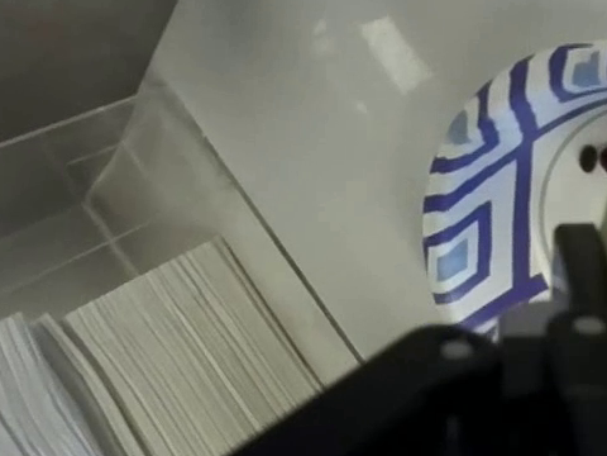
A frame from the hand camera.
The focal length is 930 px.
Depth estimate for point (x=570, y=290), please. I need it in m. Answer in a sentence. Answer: The range from the camera to point (x=570, y=290) is 0.141 meters.
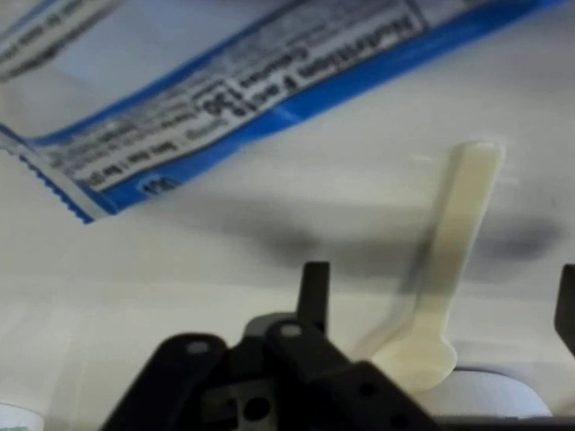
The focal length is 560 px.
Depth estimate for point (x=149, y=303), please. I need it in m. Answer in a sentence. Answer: The range from the camera to point (x=149, y=303) is 0.194 meters.
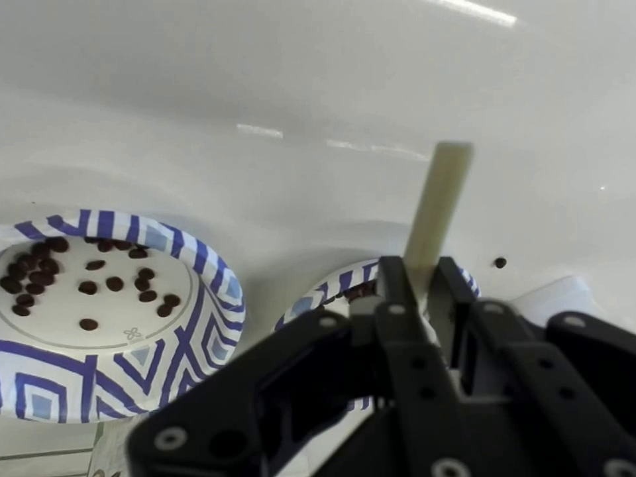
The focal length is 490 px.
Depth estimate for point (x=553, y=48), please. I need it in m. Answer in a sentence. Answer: The range from the camera to point (x=553, y=48) is 0.246 meters.
